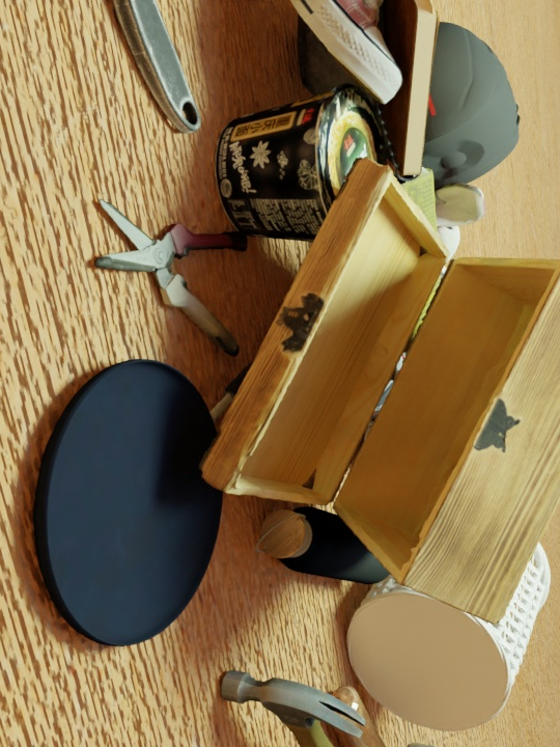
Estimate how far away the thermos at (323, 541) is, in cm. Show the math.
Opposite edges: (257, 546), (389, 573)
Physical size across the view ≈ 13.0 cm
Size in pixels = √((389 - 257)² + (573 - 546)²) = 135 px
Focal length ≈ 950 px
Depth = focal length · physical size / size in pixels = 950 · 13.0 / 135 = 91.5 cm
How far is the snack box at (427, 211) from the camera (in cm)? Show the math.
Opposite edges: (400, 178), (409, 344)
Physical size across the view ≈ 17.4 cm
Size in pixels = √((409 - 400)² + (344 - 178)²) = 166 px
Depth = focal length · physical size / size in pixels = 950 · 17.4 / 166 = 99.6 cm
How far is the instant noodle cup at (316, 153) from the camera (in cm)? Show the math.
Opposite edges: (219, 196), (389, 143)
Physical size across the view ≈ 15.3 cm
Size in pixels = √((389 - 219)² + (196 - 143)²) = 178 px
Depth = focal length · physical size / size in pixels = 950 · 15.3 / 178 = 81.7 cm
